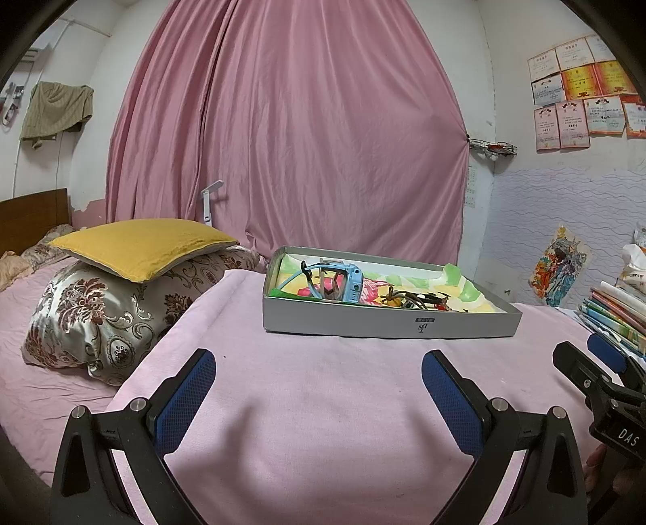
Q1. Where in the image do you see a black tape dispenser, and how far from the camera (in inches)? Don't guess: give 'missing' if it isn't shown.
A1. missing

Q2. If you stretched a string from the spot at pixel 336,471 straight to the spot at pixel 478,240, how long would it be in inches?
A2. 67.2 in

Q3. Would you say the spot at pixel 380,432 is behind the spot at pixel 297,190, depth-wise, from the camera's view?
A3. no

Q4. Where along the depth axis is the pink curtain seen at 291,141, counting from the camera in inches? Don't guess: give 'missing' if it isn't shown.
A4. 49.5 in

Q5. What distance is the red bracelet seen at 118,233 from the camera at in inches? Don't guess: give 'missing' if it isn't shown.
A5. missing

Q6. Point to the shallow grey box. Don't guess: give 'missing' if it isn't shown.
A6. 388,325

